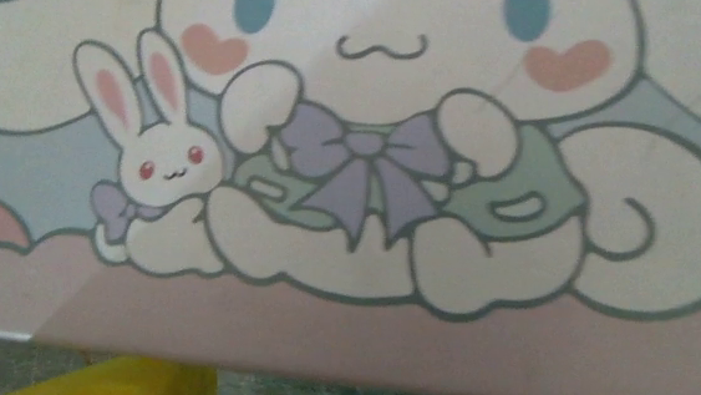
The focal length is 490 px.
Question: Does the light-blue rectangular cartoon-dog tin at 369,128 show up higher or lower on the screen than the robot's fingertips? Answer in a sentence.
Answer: In the photo, the light-blue rectangular cartoon-dog tin at 369,128 appears higher than the robot's fingertips.

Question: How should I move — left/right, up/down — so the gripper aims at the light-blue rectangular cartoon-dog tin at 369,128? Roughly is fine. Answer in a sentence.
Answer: Go 0.00 m right and 0.05 m up.

